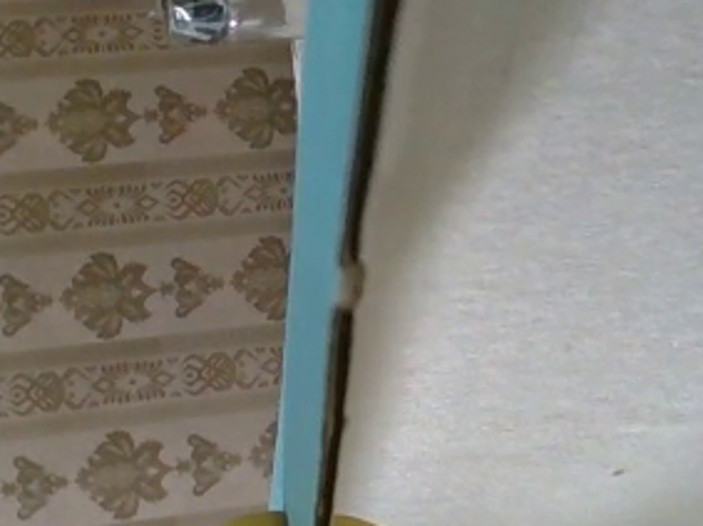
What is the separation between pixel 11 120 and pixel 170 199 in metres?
0.142

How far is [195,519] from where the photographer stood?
2.534 feet

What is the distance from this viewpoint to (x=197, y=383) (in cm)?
77.8

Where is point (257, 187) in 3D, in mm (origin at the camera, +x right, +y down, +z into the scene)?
(-78, -63, 797)

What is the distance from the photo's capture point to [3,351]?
2.451 ft

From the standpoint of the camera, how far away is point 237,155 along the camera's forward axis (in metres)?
0.795

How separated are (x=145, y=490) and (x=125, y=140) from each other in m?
0.279

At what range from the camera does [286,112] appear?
31.70 inches

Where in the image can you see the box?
[681, 100]

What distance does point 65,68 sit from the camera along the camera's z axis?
76.7cm

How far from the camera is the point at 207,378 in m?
0.780

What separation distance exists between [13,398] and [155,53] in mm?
298

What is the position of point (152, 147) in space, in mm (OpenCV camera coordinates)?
(-162, -94, 780)

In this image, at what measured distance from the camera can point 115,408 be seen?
0.764 metres
